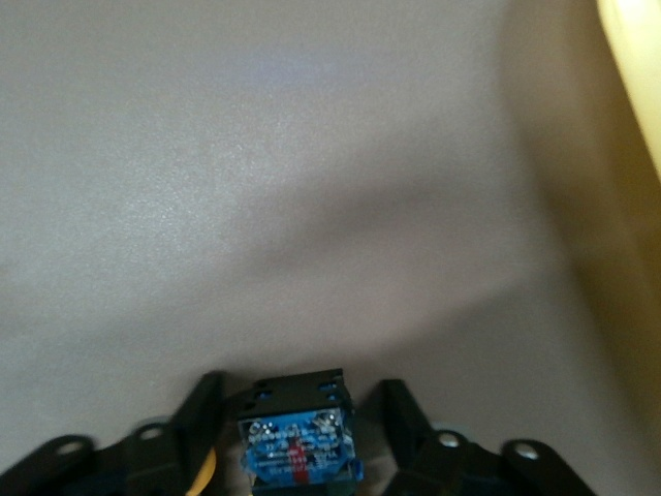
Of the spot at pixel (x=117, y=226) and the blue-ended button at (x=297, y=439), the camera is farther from the spot at pixel (x=117, y=226).
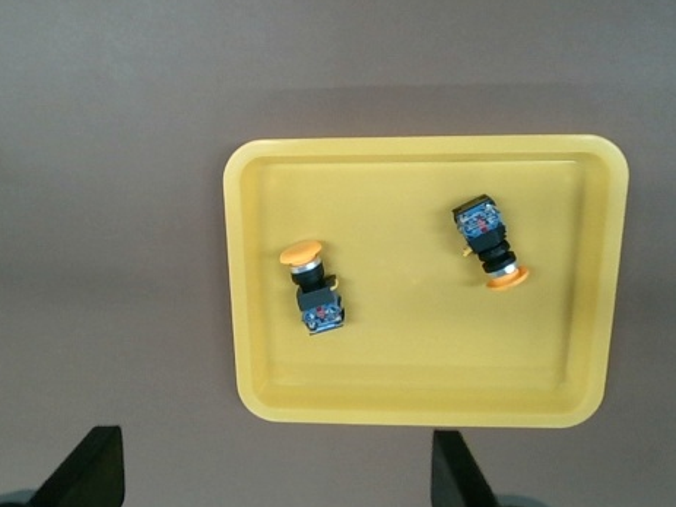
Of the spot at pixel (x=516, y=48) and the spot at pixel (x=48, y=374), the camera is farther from the spot at pixel (x=48, y=374).
